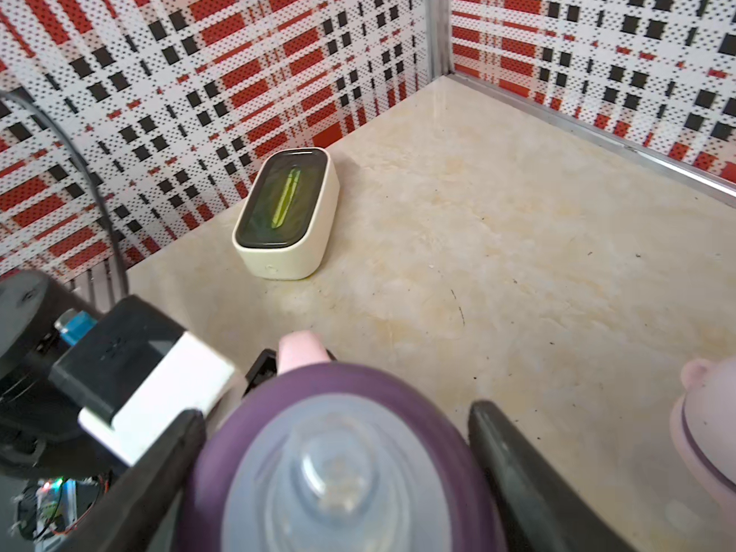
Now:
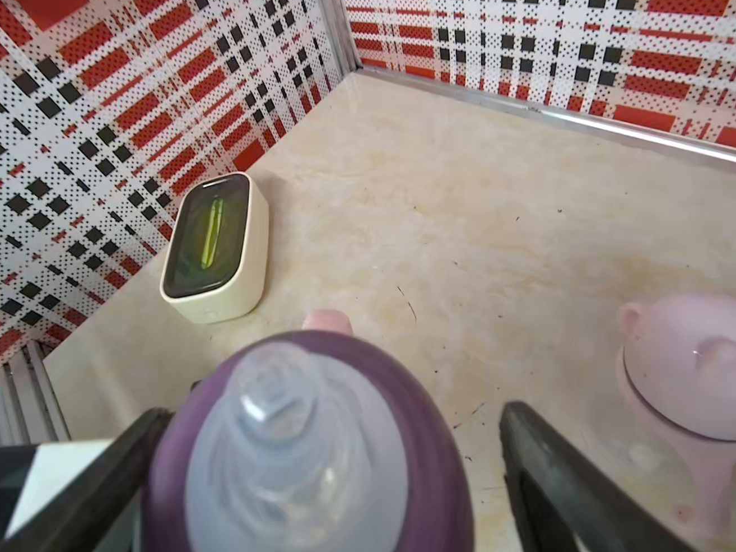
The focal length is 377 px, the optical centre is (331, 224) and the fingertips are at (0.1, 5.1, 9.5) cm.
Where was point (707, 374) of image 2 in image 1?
out of view
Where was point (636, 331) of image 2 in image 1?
[702, 380]
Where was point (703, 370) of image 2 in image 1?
out of view
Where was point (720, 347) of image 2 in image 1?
out of view
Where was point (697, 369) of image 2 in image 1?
out of view
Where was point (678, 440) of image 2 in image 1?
[732, 503]
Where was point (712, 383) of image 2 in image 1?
out of view
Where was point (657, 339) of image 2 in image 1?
[727, 392]
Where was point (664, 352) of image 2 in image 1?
[733, 407]
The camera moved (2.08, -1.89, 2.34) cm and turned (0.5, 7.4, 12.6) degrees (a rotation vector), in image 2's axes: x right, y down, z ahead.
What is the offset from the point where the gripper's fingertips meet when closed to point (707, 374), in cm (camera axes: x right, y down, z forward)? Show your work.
In image 1: out of view, so can't triangulate
Depth by eye ≈ 18.5 cm
Right of the camera ≈ 18.5 cm
Down from the camera ≈ 6.9 cm
From the fingertips = (right, down, depth) - fingertips = (18.5, 6.9, 18.5) - (0.1, 5.1, 9.5) = (18.4, 1.8, 9.0) cm
If I closed now, would that point be between the fingertips? no
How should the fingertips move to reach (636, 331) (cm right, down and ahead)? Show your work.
In image 1: (702, 380)
Lens distortion: small, but non-square pixels can throw off triangulation
Depth by eye ≈ 22.5 cm
Right of the camera ≈ 18.2 cm
Down from the camera ≈ 6.0 cm
From the fingertips = (right, down, depth) - fingertips = (18.2, 6.0, 22.5) - (0.1, 5.1, 9.5) = (18.1, 0.9, 13.0) cm
If I closed now, would that point be between the fingertips? no
